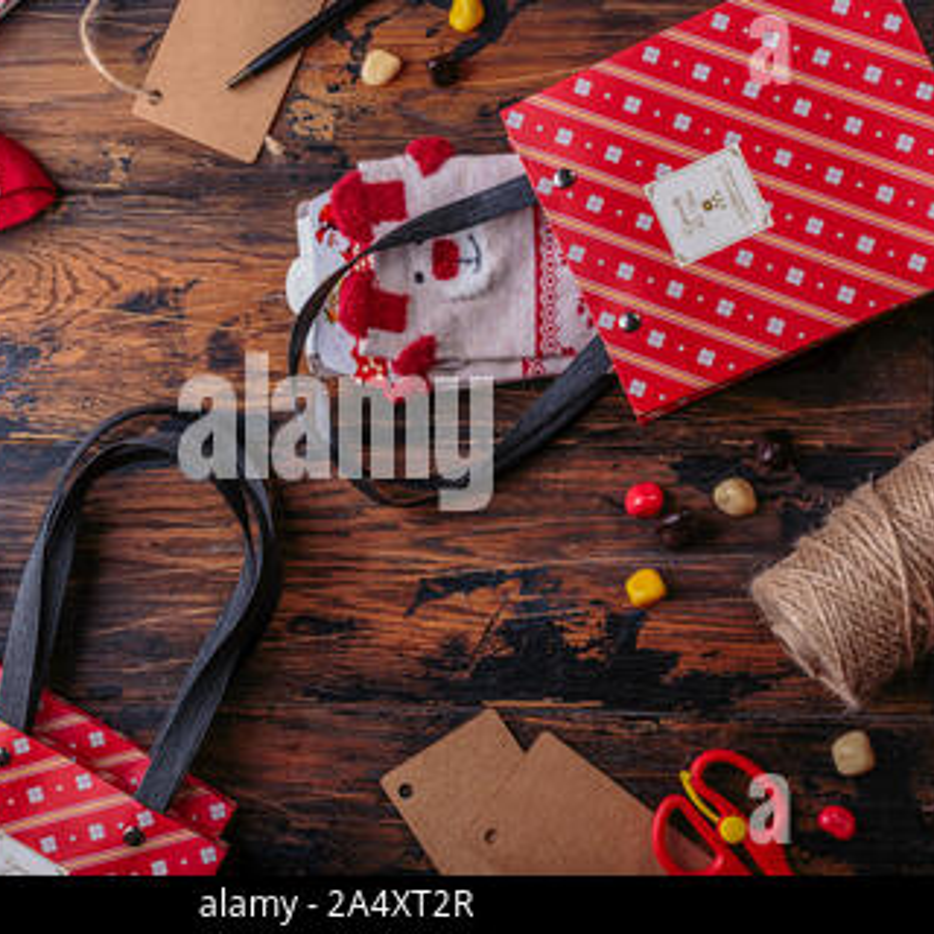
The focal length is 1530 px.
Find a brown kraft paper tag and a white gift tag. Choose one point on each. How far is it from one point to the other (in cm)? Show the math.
Brown kraft paper tag: pixel (564, 821), depth ~ 75.8 cm
White gift tag: pixel (710, 205), depth ~ 70.7 cm
Offset in the image plane ~ 30.3 cm
Depth offset = 75.8 - 70.7 = 5.1 cm
Straight-line distance = sqrt(offset in the image plane**2 + depth offset**2) = sqrt(30.3**2 + 5.1**2) = 30.7 cm
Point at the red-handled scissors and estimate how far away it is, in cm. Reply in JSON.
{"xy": [722, 821], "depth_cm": 74.6}
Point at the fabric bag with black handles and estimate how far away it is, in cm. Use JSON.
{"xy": [53, 748], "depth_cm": 76.8}
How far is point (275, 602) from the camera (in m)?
0.782
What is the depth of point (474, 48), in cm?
77.8
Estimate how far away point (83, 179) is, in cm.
80.2
